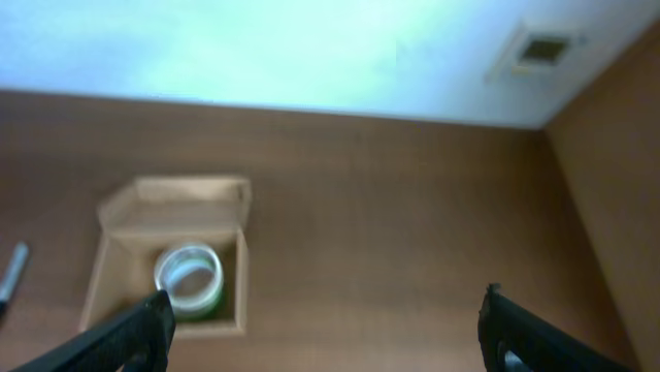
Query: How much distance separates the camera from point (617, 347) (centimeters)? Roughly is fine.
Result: 58
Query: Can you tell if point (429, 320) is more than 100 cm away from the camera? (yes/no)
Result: no
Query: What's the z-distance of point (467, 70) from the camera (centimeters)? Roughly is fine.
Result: 66
